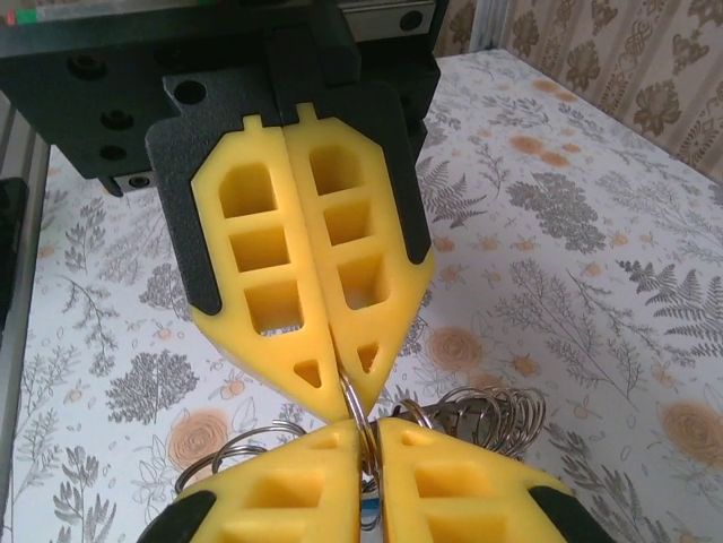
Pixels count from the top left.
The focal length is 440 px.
| the spot at pixel [686, 299] vs the spot at pixel [487, 138] nearer | spot at pixel [686, 299] |
| Euclidean the spot at pixel [487, 138]–the spot at pixel [686, 299] (centimeters) | 29 |
| the spot at pixel [279, 399] depth value (centimeters) | 31 |
| proximity winner the spot at pixel [389, 344] vs the spot at pixel [576, 425] | spot at pixel [389, 344] |
| the spot at pixel [51, 174] depth from viewpoint (centimeters) | 49 |
| the spot at pixel [37, 110] camera depth (centimeters) | 9 |
| straight-line distance the spot at pixel [37, 110] to the spot at pixel [389, 344] (centimeters) | 9 |
